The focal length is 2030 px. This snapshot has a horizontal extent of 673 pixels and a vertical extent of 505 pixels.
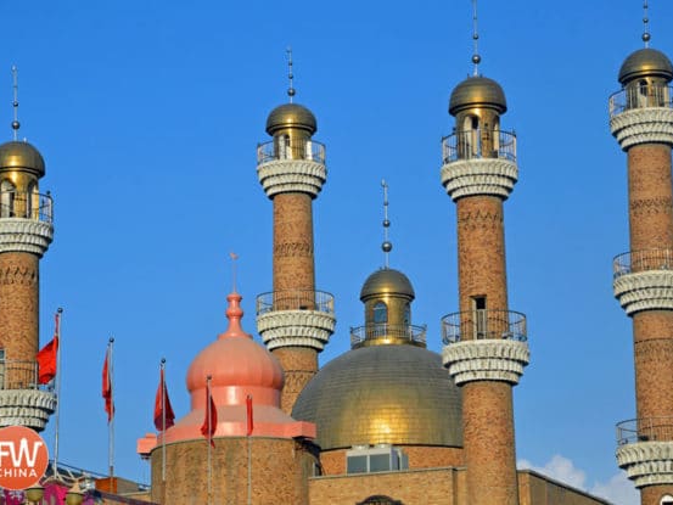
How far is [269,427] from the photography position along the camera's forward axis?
73.6 meters

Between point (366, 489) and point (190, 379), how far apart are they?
8719 millimetres

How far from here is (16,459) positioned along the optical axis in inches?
2270

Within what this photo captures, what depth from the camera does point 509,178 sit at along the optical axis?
262 feet

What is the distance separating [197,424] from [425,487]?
393 inches

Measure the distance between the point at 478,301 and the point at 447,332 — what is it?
5.76ft

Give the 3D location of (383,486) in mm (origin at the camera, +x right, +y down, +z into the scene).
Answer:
(1854, 9129, 79433)

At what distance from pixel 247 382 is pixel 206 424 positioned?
420cm

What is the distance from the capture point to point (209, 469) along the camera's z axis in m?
72.2

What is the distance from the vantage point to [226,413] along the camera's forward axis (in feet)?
243

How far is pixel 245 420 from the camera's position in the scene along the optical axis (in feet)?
241

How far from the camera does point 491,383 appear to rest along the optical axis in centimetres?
7586

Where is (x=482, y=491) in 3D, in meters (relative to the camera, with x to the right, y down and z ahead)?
(5.41, 8.84, 75.36)

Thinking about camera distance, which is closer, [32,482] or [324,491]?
[32,482]

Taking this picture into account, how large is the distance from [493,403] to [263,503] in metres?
9.62

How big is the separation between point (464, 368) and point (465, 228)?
19.2 ft

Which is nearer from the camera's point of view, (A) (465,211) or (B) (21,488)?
(B) (21,488)

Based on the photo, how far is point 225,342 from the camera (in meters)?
76.8

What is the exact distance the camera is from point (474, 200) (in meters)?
78.9

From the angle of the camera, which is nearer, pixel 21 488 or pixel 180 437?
pixel 21 488

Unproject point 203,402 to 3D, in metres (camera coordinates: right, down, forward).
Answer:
(-4.93, 5.56, 75.57)
